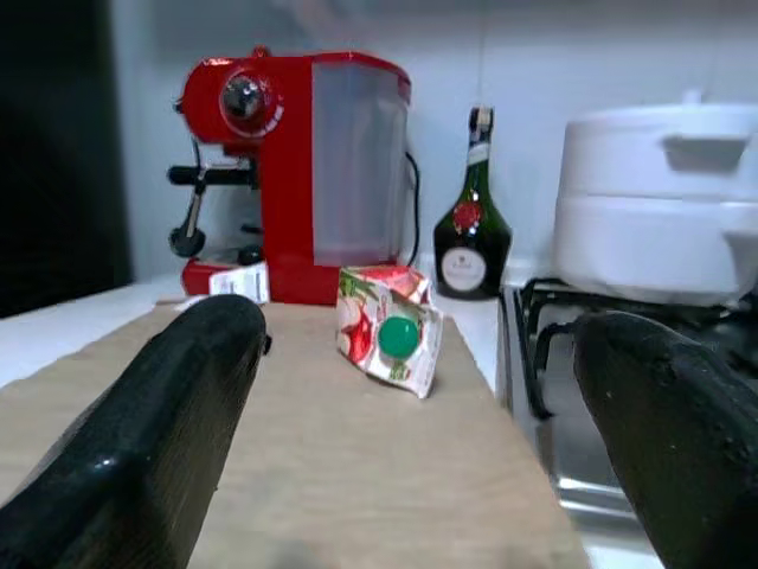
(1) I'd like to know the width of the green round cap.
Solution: 3.2 centimetres
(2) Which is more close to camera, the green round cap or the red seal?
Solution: the green round cap
